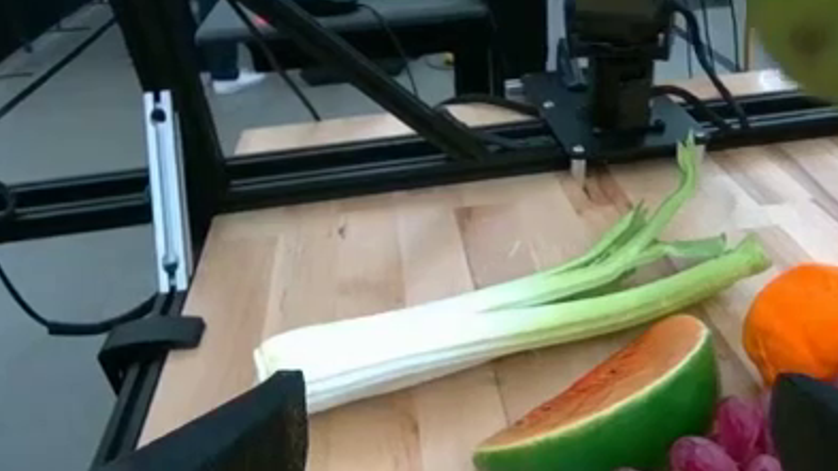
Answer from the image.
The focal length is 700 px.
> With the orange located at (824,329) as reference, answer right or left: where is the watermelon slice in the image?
left
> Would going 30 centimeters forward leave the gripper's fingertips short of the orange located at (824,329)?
no
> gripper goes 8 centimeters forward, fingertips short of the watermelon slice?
yes
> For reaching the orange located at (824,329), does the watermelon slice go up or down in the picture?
up
